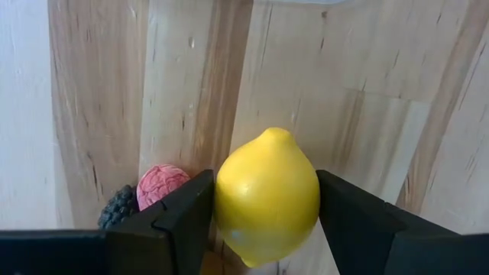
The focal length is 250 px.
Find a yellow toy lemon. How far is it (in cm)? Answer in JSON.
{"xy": [267, 186], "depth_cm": 8.7}
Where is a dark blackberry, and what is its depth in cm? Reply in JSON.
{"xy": [121, 207], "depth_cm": 11.7}
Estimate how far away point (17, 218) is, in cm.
13.7
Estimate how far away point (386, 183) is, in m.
0.125
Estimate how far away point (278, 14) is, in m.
0.105
